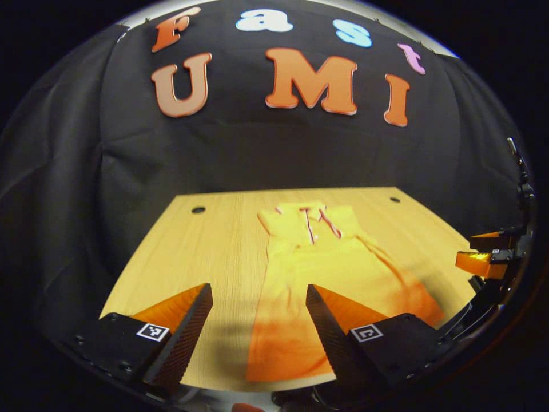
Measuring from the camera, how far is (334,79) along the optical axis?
1.829ft

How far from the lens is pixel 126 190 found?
0.675 meters

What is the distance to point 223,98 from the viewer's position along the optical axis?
580 mm

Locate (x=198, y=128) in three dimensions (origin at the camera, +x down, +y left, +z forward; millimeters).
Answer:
(-361, 300, 636)

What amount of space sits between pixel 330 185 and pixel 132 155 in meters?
0.951

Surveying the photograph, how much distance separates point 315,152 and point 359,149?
8.36 inches

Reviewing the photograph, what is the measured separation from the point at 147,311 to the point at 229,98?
759 millimetres

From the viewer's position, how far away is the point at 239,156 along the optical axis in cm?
72.6

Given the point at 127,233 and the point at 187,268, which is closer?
the point at 187,268

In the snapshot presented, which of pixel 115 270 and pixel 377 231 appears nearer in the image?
pixel 377 231

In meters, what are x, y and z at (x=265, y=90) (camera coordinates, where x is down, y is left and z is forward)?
(-0.513, 0.024, 0.585)

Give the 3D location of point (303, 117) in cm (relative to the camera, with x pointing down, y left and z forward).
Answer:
(-41.0, -12.4, 66.5)

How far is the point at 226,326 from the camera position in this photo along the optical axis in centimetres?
23.5

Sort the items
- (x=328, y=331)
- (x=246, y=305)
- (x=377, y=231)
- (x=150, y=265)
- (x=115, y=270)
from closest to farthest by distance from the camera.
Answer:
(x=328, y=331) < (x=246, y=305) < (x=150, y=265) < (x=377, y=231) < (x=115, y=270)

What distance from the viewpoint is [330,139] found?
2.371 ft

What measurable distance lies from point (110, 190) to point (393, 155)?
1.430m

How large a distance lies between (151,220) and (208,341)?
782mm

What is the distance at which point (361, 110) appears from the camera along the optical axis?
2.026 feet

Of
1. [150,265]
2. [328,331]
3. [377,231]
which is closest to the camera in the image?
[328,331]

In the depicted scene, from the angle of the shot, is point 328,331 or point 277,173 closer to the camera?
point 328,331

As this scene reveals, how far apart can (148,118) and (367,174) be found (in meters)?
1.056

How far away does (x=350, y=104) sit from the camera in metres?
0.619

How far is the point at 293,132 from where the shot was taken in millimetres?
698
